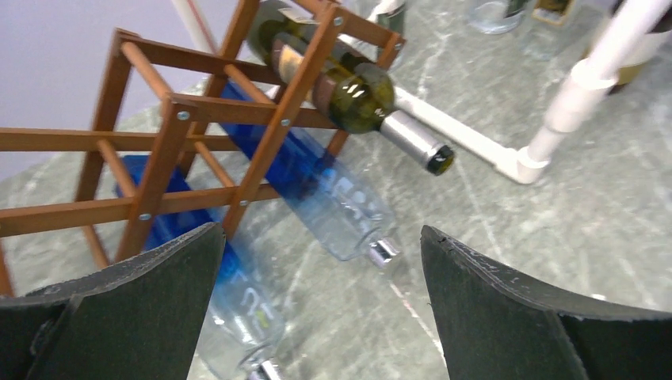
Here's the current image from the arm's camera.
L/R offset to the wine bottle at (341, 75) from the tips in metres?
Estimate: 0.010 m right.

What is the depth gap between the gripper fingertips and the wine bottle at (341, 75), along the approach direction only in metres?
About 0.215 m, forward only.

